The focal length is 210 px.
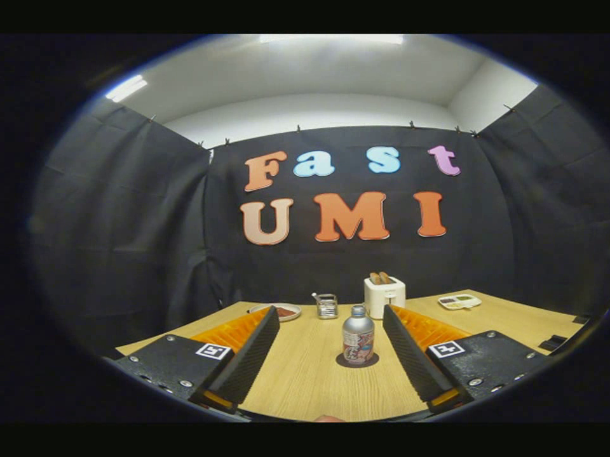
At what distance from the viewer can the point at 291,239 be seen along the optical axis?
1025mm

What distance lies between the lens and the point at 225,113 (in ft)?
5.216

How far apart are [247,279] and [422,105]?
2228 mm

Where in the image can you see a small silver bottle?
(358, 342)

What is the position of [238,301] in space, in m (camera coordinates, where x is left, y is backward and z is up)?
(0.386, -1.075, -0.466)

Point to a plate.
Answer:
(286, 311)

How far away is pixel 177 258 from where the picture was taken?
95.1 centimetres

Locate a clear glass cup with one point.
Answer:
(326, 306)

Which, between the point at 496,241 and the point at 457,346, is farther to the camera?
the point at 496,241

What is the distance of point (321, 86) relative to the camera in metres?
1.484

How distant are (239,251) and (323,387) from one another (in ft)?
3.010

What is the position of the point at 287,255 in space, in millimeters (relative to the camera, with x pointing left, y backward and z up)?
(88, -1024, -153)

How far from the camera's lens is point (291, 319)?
72.0 cm

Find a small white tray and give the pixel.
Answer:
(459, 302)

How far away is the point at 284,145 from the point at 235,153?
324 millimetres

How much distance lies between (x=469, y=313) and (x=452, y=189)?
0.696m

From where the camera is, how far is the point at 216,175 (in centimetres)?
116.4

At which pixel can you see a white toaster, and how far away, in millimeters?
(384, 296), 585 millimeters

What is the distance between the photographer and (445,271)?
0.812m

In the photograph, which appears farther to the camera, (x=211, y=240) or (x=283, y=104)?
(x=283, y=104)

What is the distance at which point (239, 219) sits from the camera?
3.636 feet

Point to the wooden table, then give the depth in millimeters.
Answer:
(301, 381), 321 millimeters

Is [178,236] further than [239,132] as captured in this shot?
No
